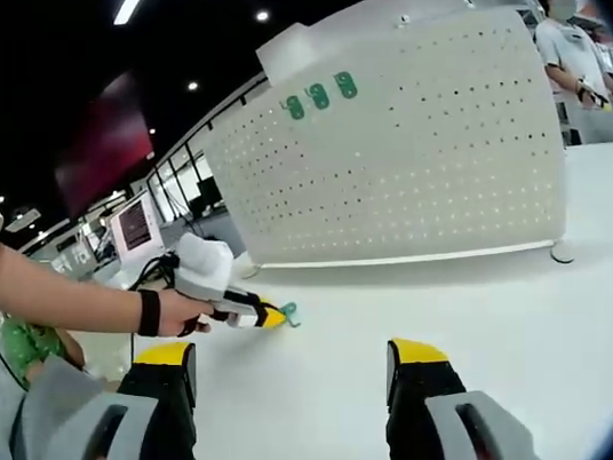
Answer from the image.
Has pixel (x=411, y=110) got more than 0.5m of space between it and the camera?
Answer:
No.
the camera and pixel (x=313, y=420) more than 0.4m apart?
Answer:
No.
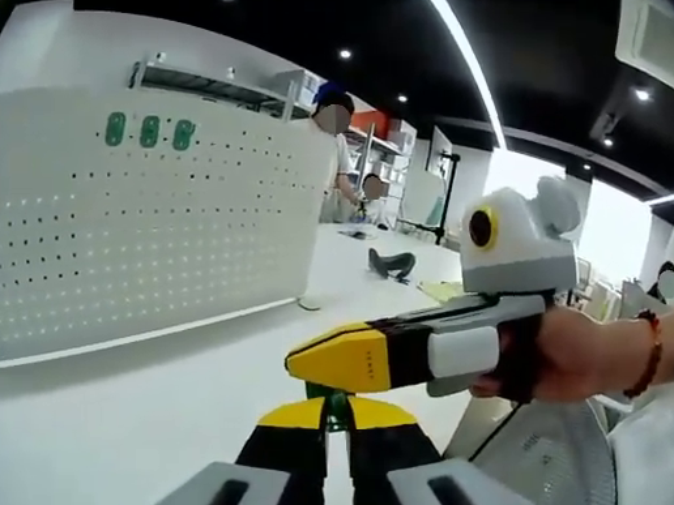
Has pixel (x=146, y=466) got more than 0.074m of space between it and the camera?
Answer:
Yes.
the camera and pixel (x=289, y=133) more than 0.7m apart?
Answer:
No.
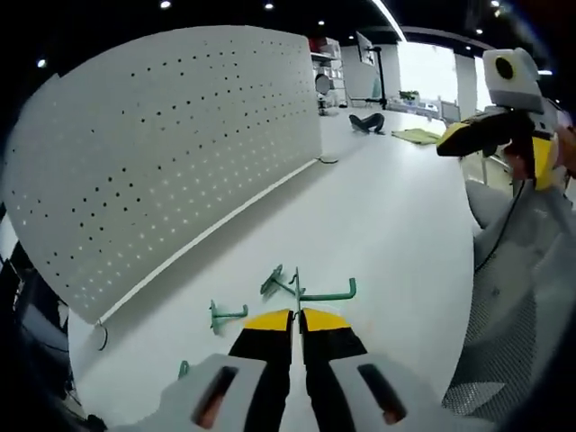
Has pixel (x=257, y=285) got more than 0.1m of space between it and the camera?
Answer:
Yes.
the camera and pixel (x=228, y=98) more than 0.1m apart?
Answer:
Yes.
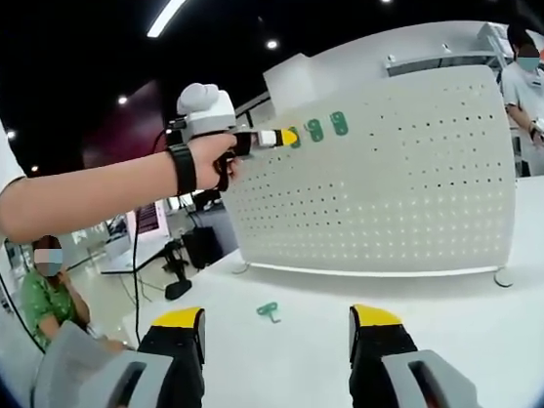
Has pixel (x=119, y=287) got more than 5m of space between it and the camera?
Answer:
No.
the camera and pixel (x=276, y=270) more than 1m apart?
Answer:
No.
